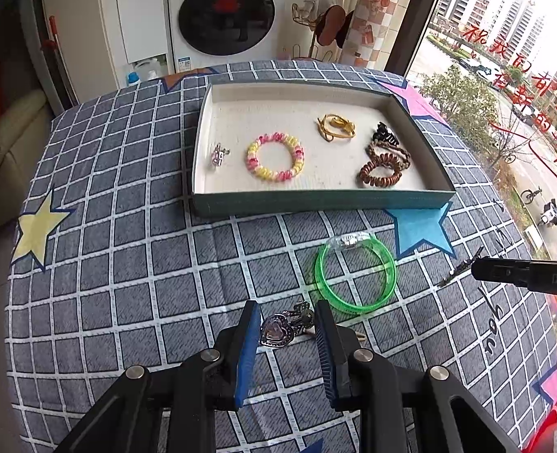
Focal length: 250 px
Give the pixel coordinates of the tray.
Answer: column 325, row 205
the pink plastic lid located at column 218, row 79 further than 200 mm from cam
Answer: not in frame
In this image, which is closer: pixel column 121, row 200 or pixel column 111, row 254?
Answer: pixel column 111, row 254
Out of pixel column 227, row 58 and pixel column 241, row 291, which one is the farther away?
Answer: pixel column 227, row 58
